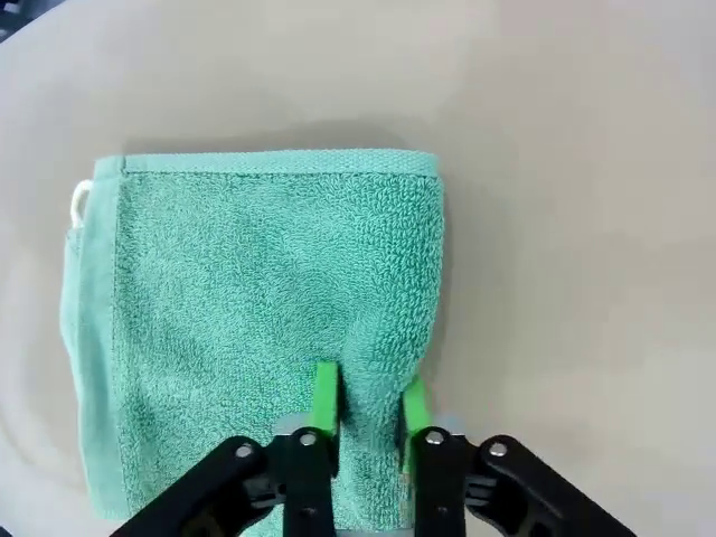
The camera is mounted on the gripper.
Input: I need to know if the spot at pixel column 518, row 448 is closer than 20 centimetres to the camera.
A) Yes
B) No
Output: A)
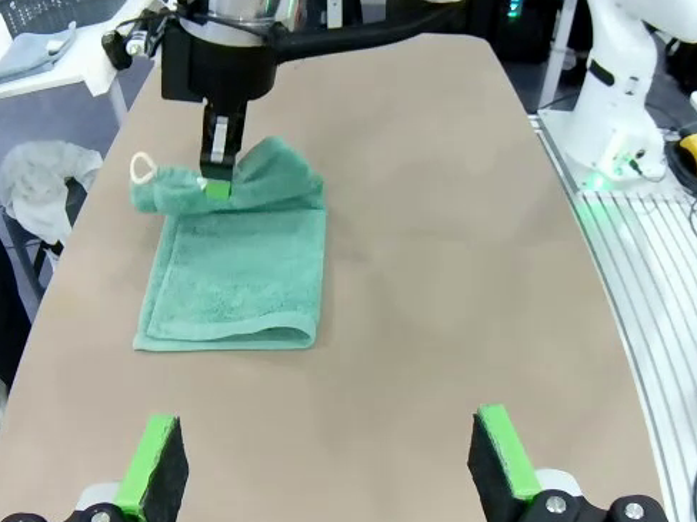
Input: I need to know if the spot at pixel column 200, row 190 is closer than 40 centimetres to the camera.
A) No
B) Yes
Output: A)
